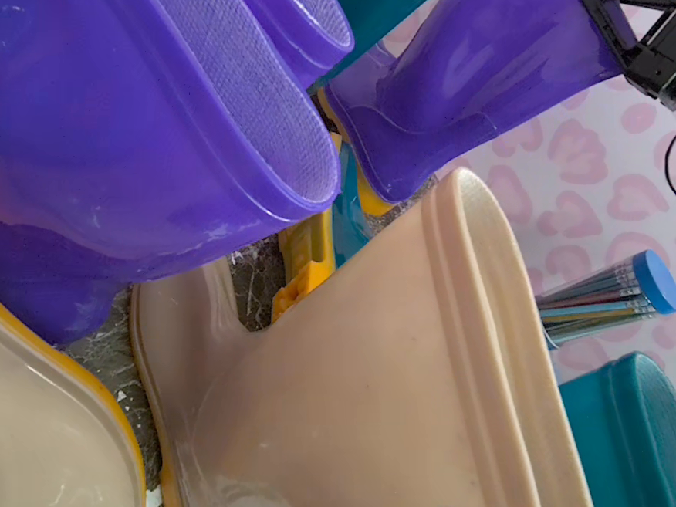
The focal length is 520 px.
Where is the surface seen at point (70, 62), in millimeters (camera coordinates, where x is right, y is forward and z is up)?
(-95, 173, 63)

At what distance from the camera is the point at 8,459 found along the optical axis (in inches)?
8.70

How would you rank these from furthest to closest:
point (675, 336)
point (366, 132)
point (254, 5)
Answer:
point (675, 336) > point (366, 132) > point (254, 5)

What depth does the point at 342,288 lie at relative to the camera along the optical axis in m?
0.258

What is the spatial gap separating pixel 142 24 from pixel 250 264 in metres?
0.343

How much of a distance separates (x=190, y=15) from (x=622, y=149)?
2.270 feet

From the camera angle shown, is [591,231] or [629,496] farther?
[591,231]

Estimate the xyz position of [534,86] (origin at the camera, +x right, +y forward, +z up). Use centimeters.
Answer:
(17.4, 48.5, 14.2)

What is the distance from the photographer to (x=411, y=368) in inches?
8.39

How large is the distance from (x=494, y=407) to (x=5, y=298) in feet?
0.833

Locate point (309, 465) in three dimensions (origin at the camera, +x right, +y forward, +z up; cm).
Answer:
(-1.5, 24.8, -9.5)

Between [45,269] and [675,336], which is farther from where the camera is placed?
[675,336]

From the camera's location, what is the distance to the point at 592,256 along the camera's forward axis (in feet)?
2.504

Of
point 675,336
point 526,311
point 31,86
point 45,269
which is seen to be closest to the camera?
point 31,86

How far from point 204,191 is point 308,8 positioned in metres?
0.095

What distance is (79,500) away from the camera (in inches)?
9.94

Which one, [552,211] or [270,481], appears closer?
[270,481]

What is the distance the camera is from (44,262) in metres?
0.251

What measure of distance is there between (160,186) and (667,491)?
26.1 cm

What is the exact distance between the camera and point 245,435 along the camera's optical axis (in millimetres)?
284

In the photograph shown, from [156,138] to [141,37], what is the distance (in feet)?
0.099

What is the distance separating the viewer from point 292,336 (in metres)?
0.276

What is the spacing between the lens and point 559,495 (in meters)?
0.207
